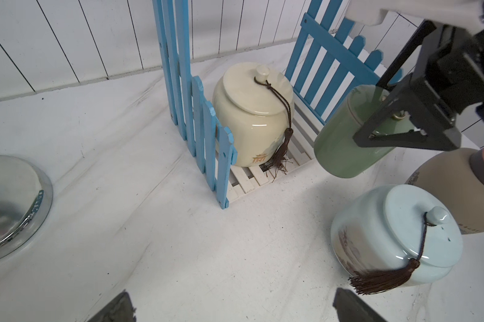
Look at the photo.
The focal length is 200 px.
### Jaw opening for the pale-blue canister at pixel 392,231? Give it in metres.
0.096 metres

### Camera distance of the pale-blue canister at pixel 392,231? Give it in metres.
0.234 metres

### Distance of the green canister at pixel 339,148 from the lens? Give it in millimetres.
250 millimetres

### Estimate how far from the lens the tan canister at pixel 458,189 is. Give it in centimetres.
28.4 centimetres

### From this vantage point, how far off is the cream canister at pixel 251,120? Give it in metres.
0.264 metres

